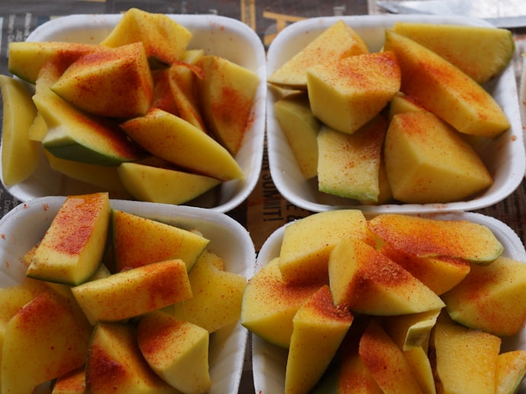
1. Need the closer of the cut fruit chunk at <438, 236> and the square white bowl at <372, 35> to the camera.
the cut fruit chunk
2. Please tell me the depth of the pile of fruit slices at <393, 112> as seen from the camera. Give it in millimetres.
I'd estimate 554 mm.
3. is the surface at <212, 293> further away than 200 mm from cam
Yes.
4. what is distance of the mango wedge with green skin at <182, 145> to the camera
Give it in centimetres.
It's 53.5 cm away.
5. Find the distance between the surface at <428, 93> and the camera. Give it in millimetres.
I'd say 558 mm.
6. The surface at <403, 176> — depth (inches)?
Around 21.3 in.
